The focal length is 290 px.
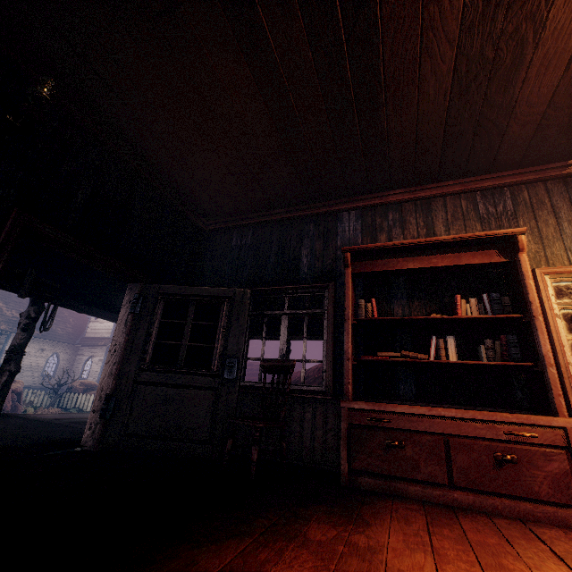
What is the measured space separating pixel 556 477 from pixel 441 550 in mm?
1457

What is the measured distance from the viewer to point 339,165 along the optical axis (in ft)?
13.6

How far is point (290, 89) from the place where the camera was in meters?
3.17

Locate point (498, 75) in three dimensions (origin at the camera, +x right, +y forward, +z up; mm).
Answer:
(2135, 2877, 2117)

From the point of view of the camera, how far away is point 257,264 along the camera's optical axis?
5.05 metres

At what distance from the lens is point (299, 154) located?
3996 mm

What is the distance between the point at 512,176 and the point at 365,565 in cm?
474

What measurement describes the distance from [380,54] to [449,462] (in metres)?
3.95

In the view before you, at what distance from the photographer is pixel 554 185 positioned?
3791 mm

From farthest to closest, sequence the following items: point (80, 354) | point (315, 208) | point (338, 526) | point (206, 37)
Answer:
point (80, 354), point (315, 208), point (206, 37), point (338, 526)

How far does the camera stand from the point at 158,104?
346cm

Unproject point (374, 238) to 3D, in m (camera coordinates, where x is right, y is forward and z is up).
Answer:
(1.38, 4.43, 0.74)

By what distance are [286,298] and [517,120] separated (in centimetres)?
364

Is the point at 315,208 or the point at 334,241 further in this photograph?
the point at 315,208

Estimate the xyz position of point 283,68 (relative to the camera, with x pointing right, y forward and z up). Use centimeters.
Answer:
(-2, 297, 226)

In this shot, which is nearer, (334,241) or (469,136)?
(469,136)

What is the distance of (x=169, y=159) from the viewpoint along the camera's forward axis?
4281mm

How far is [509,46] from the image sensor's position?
8.66 feet

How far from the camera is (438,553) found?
5.48ft

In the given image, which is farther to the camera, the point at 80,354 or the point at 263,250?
the point at 80,354

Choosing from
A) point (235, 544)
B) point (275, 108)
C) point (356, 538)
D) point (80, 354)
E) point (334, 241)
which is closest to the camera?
point (235, 544)

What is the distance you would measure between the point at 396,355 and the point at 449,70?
3.06m

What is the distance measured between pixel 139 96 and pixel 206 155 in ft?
3.34
